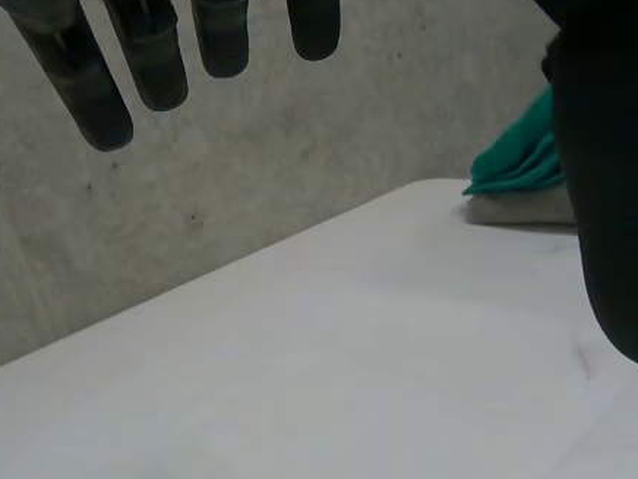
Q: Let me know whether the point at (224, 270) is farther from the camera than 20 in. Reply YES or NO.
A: YES.
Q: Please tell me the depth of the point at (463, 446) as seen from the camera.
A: Approx. 0.340 m.
